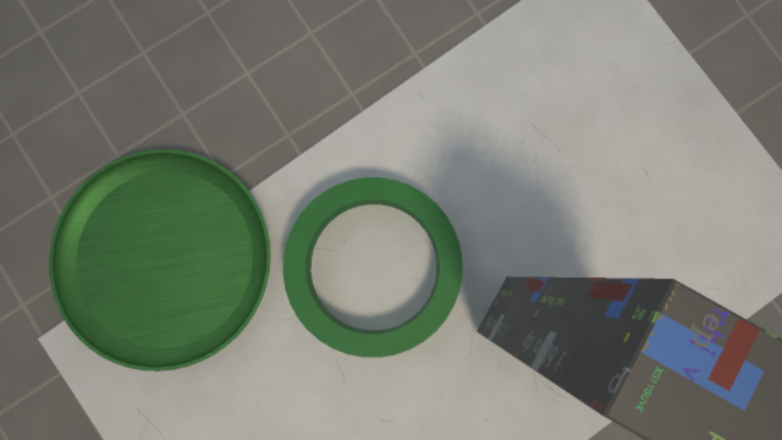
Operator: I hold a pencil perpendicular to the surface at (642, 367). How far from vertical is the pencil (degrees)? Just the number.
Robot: 0
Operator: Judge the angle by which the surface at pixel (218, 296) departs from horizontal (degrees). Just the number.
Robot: 0
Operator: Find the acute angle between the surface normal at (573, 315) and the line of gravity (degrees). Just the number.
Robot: 90
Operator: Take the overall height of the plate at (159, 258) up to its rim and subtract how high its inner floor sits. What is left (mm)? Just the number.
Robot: 7
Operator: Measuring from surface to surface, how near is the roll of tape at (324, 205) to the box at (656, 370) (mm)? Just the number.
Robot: 22
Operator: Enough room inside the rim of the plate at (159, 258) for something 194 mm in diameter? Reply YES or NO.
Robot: NO
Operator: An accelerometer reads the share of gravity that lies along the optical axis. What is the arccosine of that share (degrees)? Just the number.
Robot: 5
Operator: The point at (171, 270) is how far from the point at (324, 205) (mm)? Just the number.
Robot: 103
